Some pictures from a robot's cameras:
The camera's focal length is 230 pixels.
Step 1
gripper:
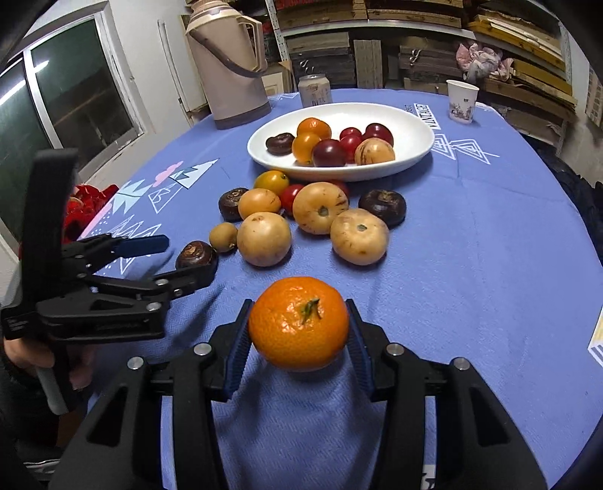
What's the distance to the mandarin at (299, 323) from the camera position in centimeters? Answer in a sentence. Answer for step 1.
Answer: The distance from the camera to the mandarin at (299, 323) is 9.2 centimeters.
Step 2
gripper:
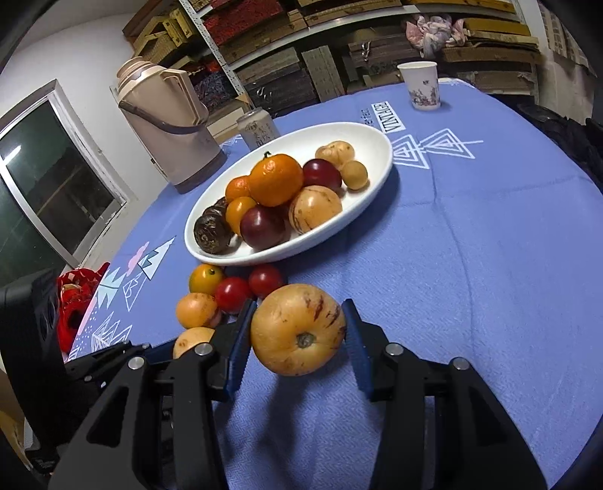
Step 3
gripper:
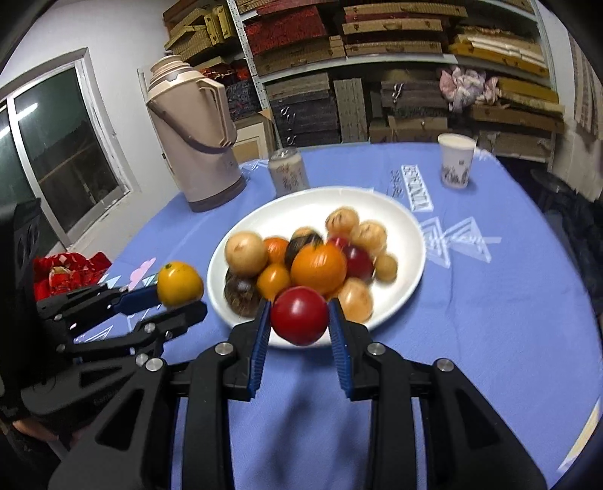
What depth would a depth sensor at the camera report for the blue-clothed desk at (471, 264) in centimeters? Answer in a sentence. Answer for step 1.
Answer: The camera is separated from the blue-clothed desk at (471, 264) by 14.9 centimeters.
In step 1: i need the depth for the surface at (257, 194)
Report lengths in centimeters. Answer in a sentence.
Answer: The surface at (257, 194) has a depth from the camera of 20.6 centimeters.
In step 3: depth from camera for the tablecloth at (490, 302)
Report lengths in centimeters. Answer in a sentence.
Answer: Judging by eye, the tablecloth at (490, 302) is 17.4 centimeters from the camera.
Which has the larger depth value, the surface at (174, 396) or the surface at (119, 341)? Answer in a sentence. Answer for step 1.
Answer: Of the surface at (174, 396) and the surface at (119, 341), the one farther from the camera is the surface at (119, 341).
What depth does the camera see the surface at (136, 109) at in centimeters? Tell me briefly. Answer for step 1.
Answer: The surface at (136, 109) sits 100.7 centimeters from the camera.
